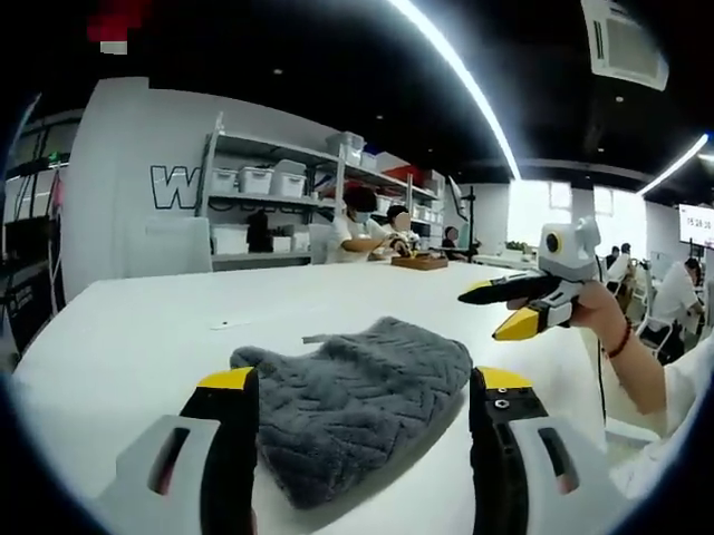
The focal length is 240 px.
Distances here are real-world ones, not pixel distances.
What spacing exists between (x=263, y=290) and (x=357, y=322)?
37.4cm

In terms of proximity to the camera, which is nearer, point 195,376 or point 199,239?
point 195,376

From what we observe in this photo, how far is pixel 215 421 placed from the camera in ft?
0.185

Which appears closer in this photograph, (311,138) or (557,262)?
(557,262)

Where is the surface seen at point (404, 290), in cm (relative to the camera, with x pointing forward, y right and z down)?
(80.6, 14.8, 8.0)

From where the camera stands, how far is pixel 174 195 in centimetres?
164.2

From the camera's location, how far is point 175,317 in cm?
38.6

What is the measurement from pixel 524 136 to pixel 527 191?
193.5 centimetres

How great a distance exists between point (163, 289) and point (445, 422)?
83.4 cm

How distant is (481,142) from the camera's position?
327.4 cm

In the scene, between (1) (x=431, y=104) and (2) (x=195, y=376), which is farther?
(1) (x=431, y=104)

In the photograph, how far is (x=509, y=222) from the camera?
14.970 feet

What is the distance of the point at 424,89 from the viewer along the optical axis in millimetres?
2173

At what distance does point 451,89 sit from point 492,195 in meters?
3.369

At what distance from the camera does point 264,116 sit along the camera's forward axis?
2.317 m

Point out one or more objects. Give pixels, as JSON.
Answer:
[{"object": "white bench", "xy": [134, 346]}, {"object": "folded grey herringbone-textured plush towel", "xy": [351, 401]}]

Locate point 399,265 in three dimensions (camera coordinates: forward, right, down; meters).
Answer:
(1.417, 0.232, -0.009)

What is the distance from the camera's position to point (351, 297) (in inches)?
27.28
